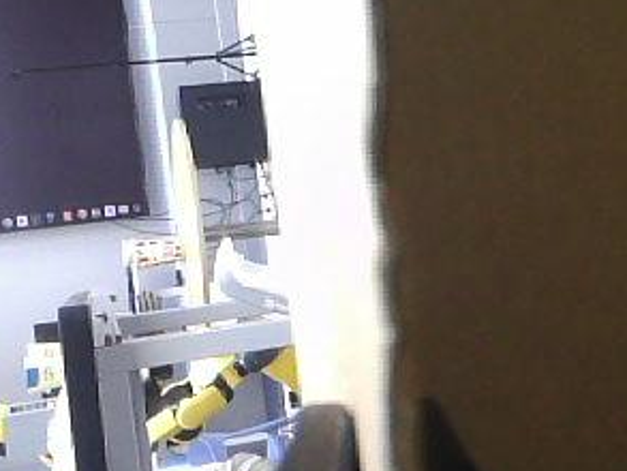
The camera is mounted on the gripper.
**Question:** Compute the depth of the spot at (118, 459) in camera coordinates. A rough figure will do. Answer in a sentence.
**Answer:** The scene depth at the spot at (118, 459) is 1.8 metres.

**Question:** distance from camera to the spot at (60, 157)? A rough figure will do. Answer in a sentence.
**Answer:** The camera's distance to the spot at (60, 157) comes out to 5.0 metres.

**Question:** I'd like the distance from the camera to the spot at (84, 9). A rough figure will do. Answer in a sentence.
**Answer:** Looking through the camera, the spot at (84, 9) is about 5.0 metres away.

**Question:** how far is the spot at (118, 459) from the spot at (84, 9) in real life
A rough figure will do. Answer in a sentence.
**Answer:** A string stretched from the spot at (84, 9) to the spot at (118, 459) would measure 3.6 metres.

